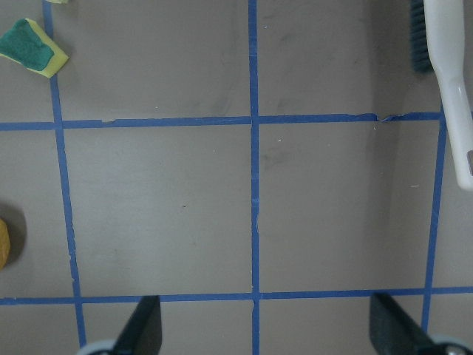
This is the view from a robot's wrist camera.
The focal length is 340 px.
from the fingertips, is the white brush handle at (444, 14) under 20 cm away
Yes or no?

no

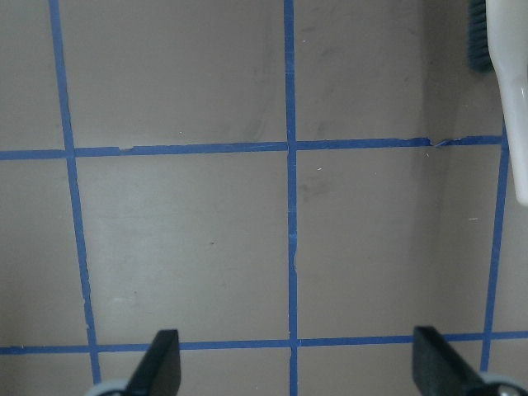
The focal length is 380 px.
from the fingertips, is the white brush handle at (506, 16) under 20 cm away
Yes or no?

no

